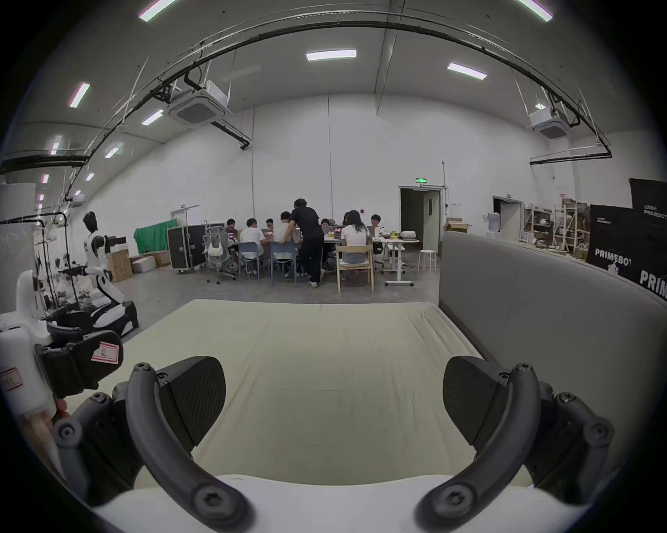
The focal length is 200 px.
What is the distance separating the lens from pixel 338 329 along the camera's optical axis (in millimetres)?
1036

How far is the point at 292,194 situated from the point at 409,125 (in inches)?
174.39

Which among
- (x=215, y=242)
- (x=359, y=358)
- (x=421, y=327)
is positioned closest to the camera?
(x=359, y=358)

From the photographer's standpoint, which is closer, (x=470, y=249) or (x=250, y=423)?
(x=250, y=423)

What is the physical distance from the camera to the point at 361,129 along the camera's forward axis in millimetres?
5131

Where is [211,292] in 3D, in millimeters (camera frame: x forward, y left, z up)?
(3078, 2162, -452)

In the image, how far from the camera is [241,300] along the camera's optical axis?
9.037ft

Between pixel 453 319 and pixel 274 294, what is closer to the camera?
pixel 453 319

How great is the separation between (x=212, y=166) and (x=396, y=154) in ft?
20.499

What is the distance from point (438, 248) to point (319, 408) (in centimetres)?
631.5

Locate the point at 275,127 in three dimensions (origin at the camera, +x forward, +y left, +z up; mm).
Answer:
(5227, 1890, 4555)

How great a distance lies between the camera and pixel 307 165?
550.3cm

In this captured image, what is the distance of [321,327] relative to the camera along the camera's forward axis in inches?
42.30

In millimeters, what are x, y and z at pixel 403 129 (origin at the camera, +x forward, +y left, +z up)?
(5029, -2216, 4333)

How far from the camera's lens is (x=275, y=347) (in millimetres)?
875

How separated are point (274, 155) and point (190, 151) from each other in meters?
3.775

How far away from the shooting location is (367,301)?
260.1 centimetres

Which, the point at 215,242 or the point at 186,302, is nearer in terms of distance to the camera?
the point at 186,302

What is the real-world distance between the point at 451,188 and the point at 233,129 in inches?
271.66

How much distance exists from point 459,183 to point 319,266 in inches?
218.87

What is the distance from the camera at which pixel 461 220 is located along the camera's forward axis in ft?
17.902

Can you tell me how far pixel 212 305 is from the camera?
1357mm

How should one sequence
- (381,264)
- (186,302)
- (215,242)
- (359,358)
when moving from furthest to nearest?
(381,264) > (215,242) > (186,302) > (359,358)
